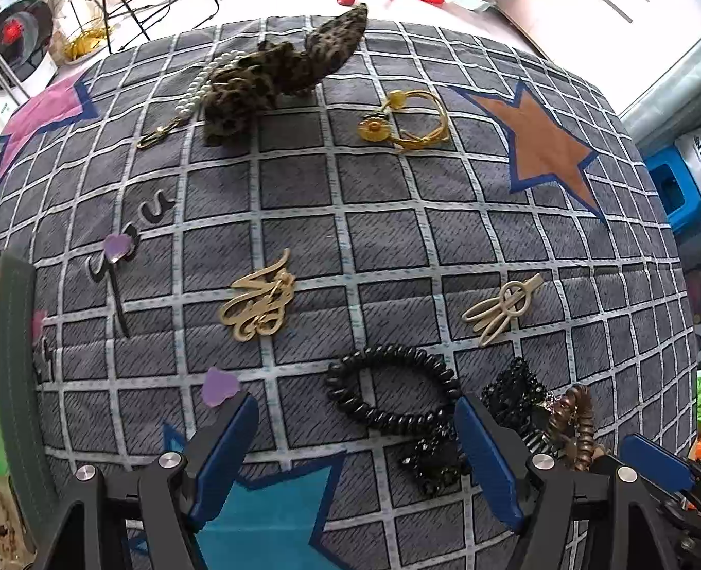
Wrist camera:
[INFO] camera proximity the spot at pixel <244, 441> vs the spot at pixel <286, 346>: The spot at pixel <244, 441>
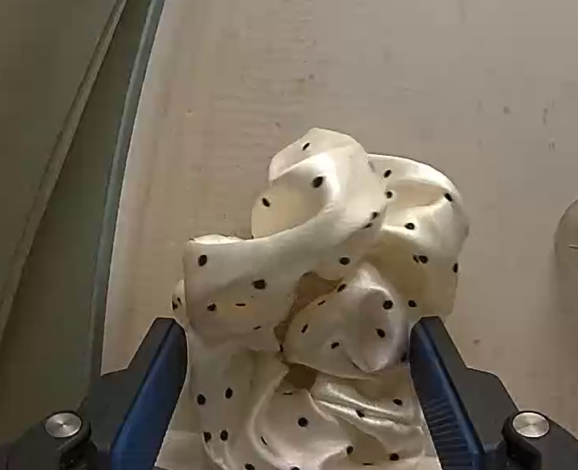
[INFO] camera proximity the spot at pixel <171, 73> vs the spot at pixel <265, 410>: The spot at pixel <265, 410>
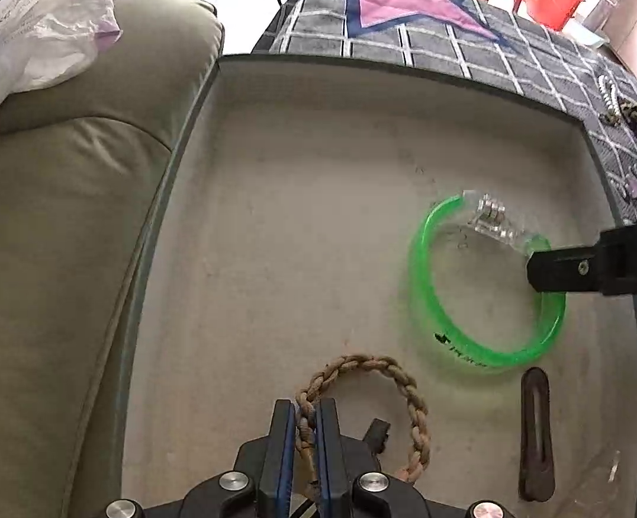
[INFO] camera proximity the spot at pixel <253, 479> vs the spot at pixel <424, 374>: The spot at pixel <253, 479>
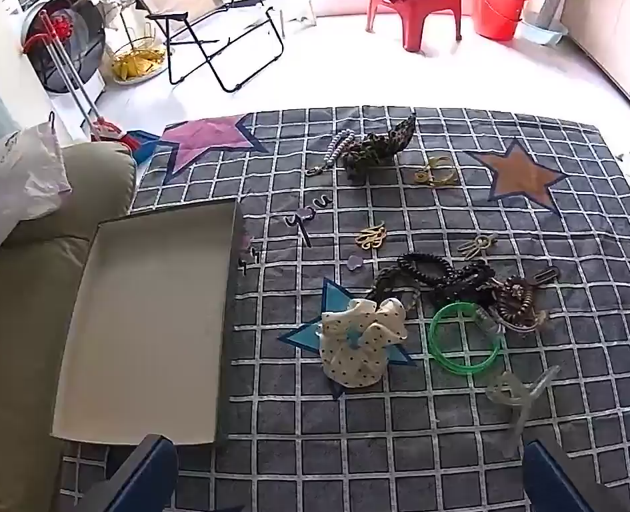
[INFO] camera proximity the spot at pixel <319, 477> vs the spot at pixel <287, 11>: The spot at pixel <319, 477>
